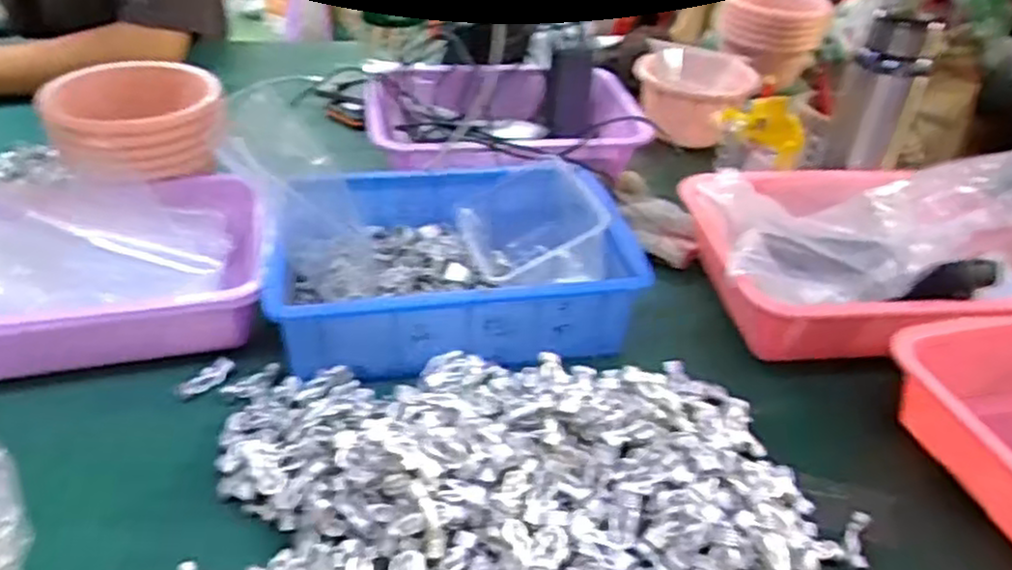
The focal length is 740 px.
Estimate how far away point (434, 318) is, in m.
0.60
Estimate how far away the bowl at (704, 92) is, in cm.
96.6
